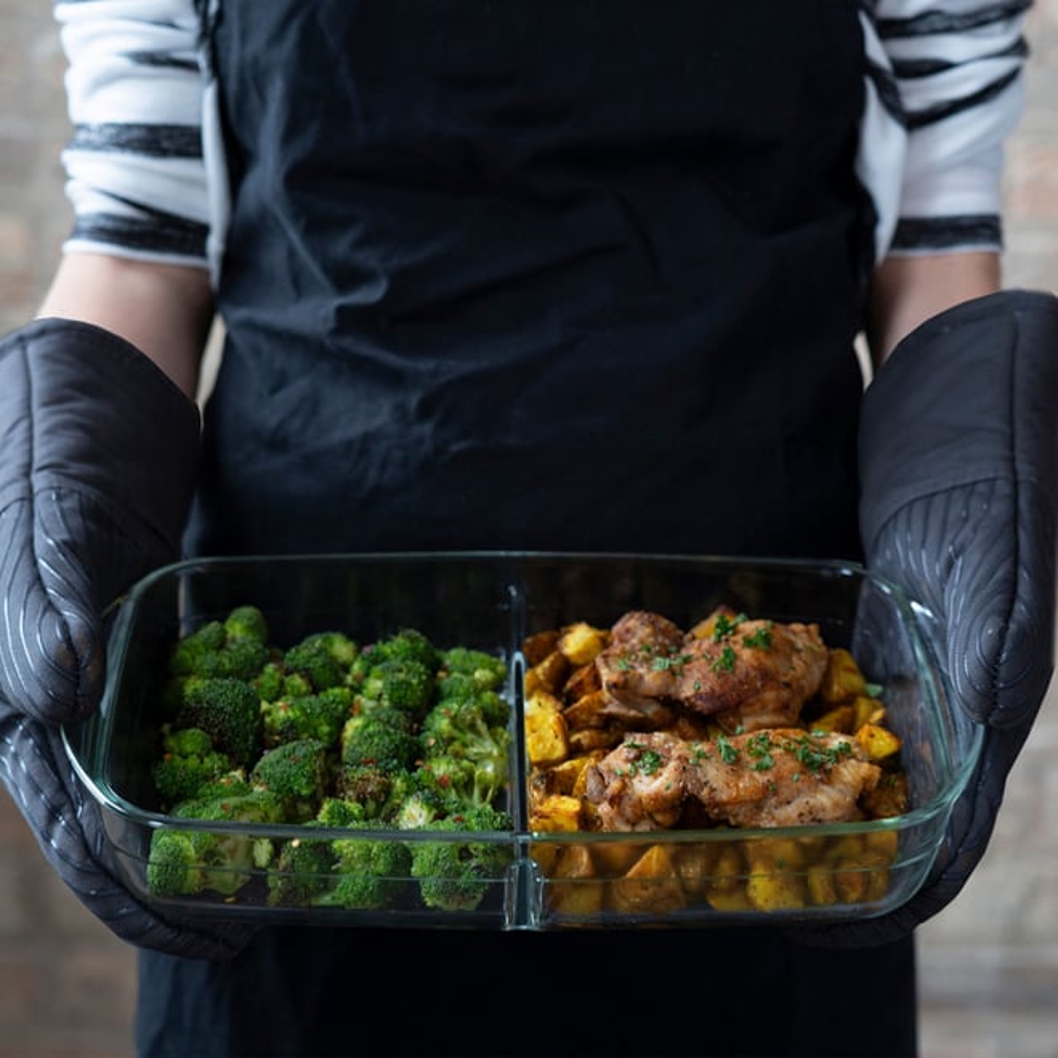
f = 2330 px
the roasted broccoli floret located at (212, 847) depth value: 80.3cm.
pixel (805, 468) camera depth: 100.6cm.
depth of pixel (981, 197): 104.6cm.
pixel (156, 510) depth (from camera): 94.9cm.
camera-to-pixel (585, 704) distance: 90.6cm.
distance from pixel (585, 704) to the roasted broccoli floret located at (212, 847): 17.2cm.
